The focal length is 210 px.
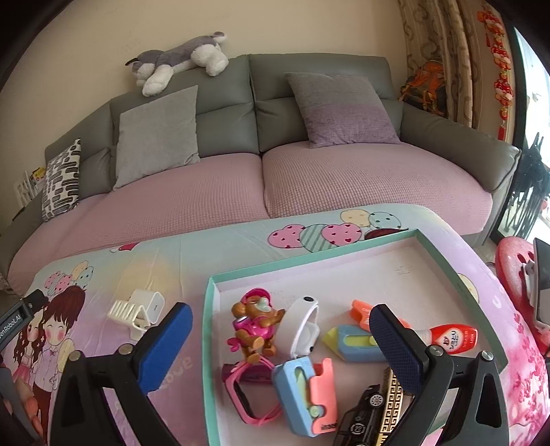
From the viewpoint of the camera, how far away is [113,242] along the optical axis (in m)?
0.407

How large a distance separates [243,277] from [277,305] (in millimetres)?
53

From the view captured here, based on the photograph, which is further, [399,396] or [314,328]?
[314,328]

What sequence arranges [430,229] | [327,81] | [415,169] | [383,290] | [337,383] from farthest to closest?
[327,81]
[415,169]
[430,229]
[383,290]
[337,383]

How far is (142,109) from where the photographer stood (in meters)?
0.705

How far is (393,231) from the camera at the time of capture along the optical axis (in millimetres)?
301

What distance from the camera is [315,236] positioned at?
316 millimetres

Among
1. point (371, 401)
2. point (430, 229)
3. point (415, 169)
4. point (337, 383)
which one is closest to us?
point (371, 401)

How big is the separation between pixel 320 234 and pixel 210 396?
0.261 meters

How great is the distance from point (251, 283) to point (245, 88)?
95.2 centimetres

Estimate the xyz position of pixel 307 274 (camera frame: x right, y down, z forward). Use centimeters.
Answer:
(4.0, 6.3, 25.4)

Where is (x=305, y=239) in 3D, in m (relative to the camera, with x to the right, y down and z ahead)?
(0.045, 0.024, 0.314)

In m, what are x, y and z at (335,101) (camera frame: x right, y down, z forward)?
(0.229, -0.478, 0.703)

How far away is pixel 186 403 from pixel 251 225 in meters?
0.289

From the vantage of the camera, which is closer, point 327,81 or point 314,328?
point 314,328

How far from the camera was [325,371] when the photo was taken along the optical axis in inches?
5.47

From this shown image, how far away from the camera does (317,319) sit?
7.97 inches

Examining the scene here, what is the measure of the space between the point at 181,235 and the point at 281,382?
32.2 centimetres

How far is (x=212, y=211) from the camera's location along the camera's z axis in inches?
17.68

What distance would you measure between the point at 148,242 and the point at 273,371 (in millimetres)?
347

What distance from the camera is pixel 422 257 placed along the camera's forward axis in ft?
0.787

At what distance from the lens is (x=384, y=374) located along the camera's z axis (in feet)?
0.441

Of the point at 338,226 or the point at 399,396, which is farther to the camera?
the point at 338,226
